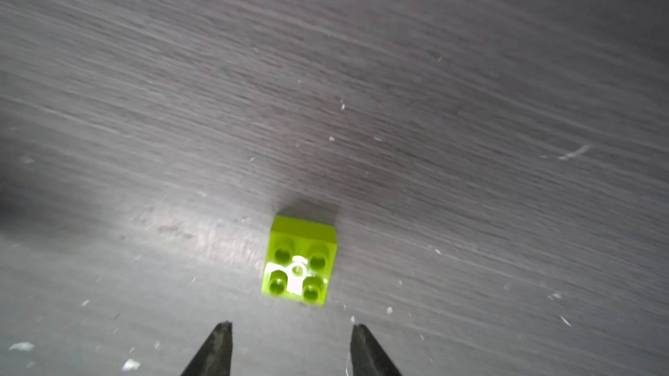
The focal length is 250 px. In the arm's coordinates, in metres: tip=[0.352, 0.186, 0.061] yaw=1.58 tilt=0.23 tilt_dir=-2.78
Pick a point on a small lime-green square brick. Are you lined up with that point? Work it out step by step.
Small lime-green square brick: at (298, 265)
Going straight down, the gripper lands at: (318, 293)
Error right in the picture ≈ -0.009 m
Error up in the picture ≈ 0.013 m
Picture right, in the arm's axes = (cos(yaw), sin(yaw)) = (cos(1.58), sin(1.58)) = (-0.009, 1.000)
Picture up, in the arm's axes = (-sin(yaw), cos(yaw)) = (-1.000, -0.009)
Move = error right × picture right + error up × picture up = -0.009 × (-0.009, 1.000) + 0.013 × (-1.000, -0.009) = (-0.013, -0.009) m
Goal = tip + move = (0.352, 0.186) + (-0.013, -0.009) = (0.339, 0.177) m
Distance to move = √((-0.013)² + (-0.009)²) = 0.016 m
Lined up (within 0.02 m)? 0.016 < 0.02, so yes
